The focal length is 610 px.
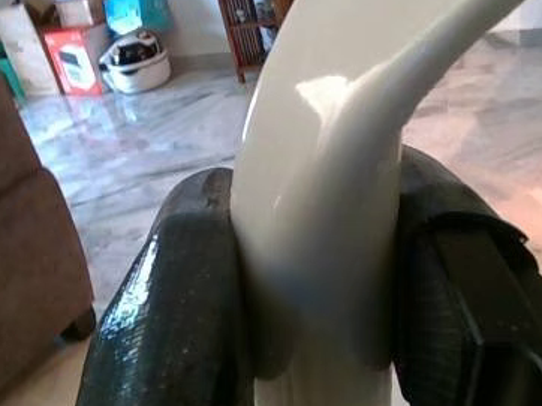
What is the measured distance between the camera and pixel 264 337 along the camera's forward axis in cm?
7.5

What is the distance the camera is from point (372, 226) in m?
0.066

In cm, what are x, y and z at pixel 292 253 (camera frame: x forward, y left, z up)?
(6.7, -0.2, -0.5)

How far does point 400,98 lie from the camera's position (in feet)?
0.199

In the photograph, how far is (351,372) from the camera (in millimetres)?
81

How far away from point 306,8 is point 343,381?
48 mm

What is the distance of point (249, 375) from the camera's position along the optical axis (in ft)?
0.222

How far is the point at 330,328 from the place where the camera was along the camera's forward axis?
2.91 inches

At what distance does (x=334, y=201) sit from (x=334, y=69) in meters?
0.014

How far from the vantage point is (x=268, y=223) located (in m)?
0.067

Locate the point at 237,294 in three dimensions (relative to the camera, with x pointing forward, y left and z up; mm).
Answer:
(65, 4, -10)

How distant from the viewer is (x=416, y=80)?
0.060 m

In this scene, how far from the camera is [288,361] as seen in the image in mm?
77

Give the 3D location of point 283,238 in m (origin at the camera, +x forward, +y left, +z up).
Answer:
(0.067, -0.001, -0.004)
